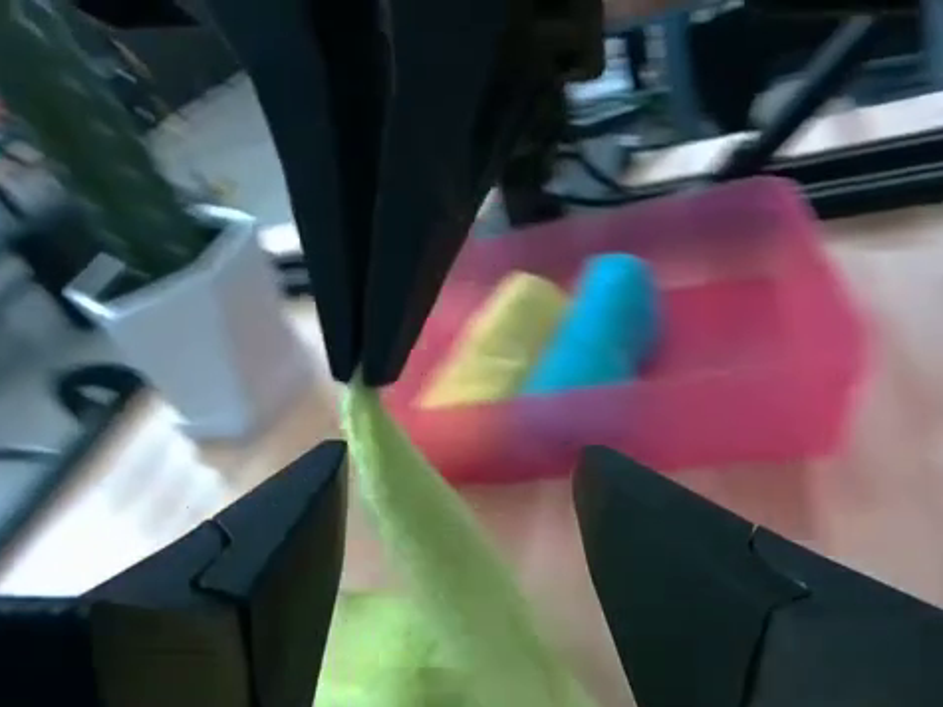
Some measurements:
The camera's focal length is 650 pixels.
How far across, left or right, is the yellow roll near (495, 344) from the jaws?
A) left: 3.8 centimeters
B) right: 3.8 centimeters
B
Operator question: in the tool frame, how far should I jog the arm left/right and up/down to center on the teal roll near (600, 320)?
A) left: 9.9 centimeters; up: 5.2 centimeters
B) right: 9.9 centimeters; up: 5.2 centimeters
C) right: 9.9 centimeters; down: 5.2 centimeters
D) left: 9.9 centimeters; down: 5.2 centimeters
C
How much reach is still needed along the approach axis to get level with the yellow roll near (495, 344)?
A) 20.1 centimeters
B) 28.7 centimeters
B
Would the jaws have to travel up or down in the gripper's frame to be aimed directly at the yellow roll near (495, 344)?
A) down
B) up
A
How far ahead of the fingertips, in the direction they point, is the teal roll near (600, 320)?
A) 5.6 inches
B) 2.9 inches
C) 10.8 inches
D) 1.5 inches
C
